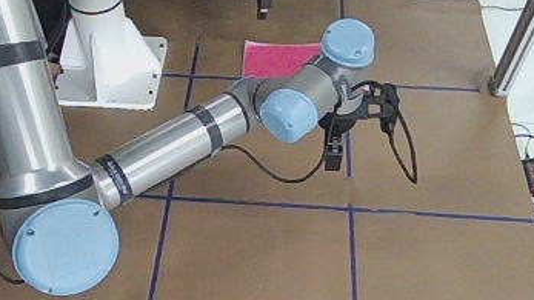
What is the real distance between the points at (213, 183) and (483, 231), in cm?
59.0
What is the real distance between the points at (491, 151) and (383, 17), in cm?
53.9
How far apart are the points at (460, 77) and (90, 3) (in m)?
0.937
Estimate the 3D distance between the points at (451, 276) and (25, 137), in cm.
86.7
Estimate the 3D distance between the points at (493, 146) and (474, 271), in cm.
35.9
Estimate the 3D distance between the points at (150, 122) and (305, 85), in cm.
66.2
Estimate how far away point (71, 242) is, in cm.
63.6
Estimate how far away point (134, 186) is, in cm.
83.3
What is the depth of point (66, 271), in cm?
64.4
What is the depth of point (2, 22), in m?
0.584
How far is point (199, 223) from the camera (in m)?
1.218
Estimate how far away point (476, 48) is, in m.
1.551
